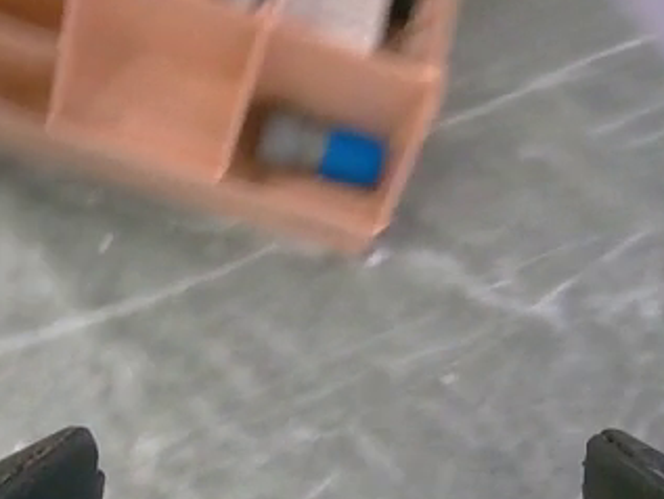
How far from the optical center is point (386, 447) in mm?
423

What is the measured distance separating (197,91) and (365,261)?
0.403ft

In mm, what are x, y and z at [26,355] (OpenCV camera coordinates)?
(-145, 51, 394)

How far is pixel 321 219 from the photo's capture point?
416mm

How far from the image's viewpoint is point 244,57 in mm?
401

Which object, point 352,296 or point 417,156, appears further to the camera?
point 417,156

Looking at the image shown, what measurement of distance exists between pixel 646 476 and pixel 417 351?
0.34 m

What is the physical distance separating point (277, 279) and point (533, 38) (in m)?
0.23

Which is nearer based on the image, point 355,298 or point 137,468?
point 137,468

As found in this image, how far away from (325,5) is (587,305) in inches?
8.77

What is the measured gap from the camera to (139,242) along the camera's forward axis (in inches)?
16.74

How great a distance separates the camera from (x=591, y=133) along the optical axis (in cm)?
51.5

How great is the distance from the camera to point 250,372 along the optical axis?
0.42m

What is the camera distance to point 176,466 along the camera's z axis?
1.295 ft

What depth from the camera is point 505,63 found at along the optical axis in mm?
515

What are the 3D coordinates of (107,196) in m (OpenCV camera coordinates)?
(-0.113, -0.026, 0.428)

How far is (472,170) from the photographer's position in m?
0.49

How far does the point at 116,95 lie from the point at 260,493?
0.21 metres

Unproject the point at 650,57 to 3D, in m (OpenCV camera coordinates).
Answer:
(0.209, -0.125, 0.545)

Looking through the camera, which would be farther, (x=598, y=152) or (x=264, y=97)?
(x=598, y=152)

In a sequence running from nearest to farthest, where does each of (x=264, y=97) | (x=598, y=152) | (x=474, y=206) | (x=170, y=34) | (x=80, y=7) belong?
(x=80, y=7) < (x=170, y=34) < (x=264, y=97) < (x=474, y=206) < (x=598, y=152)

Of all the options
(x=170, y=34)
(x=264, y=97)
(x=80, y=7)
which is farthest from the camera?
(x=264, y=97)

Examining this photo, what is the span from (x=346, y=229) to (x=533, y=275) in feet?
0.41
